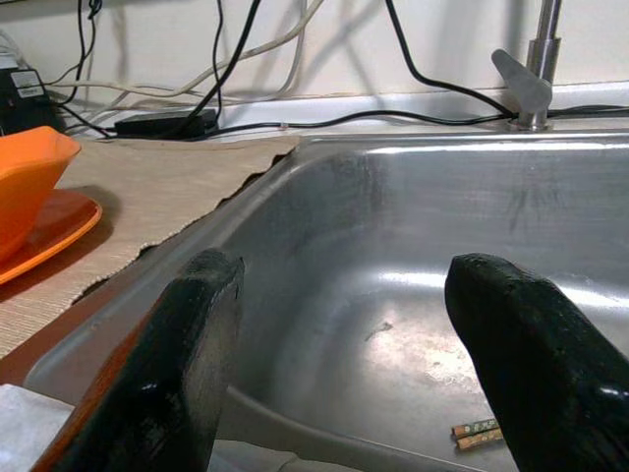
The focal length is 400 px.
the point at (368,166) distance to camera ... 42.8cm
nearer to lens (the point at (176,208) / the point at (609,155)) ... the point at (176,208)
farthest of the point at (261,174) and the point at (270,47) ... the point at (270,47)
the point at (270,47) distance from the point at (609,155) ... 37.4cm
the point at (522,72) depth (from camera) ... 37.3cm
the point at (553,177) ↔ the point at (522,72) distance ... 11.0cm
